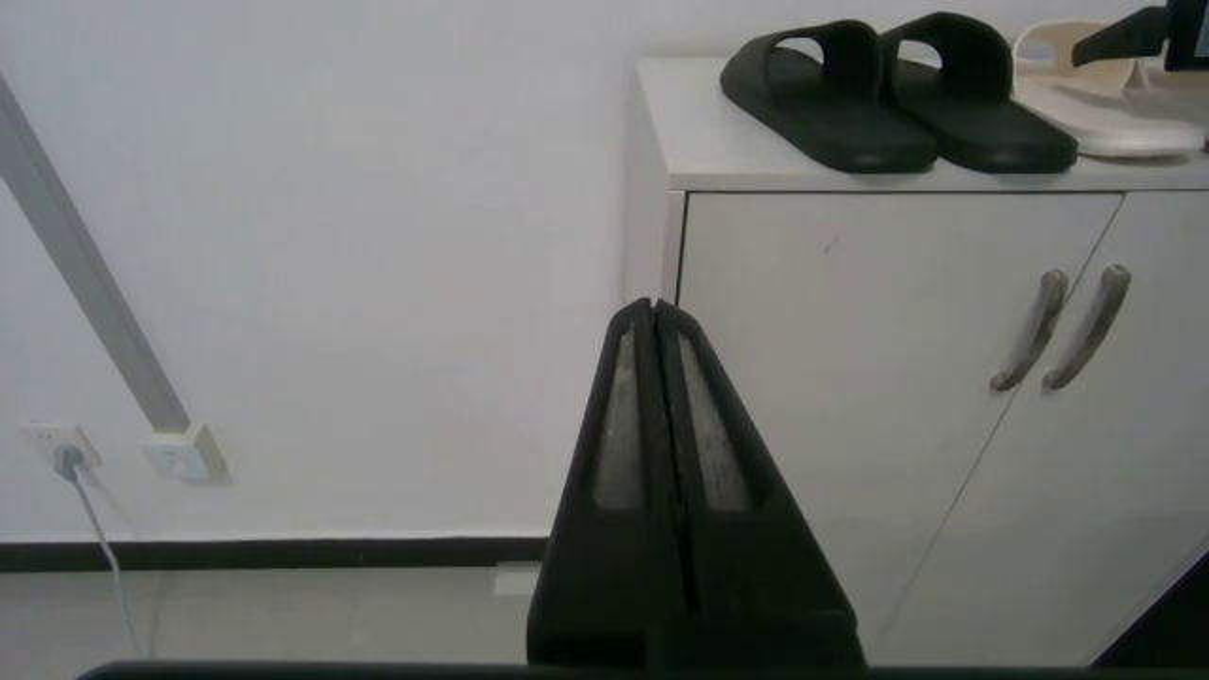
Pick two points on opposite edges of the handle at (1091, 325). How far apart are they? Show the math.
True size ~ 8.9 cm
Endpoints: (1055, 390), (1125, 267)
Apparent size = sqrt((1125 - 1055)**2 + (390 - 267)**2) = 142 px
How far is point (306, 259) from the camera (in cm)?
62.6
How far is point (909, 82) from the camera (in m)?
0.394
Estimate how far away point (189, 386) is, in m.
0.716
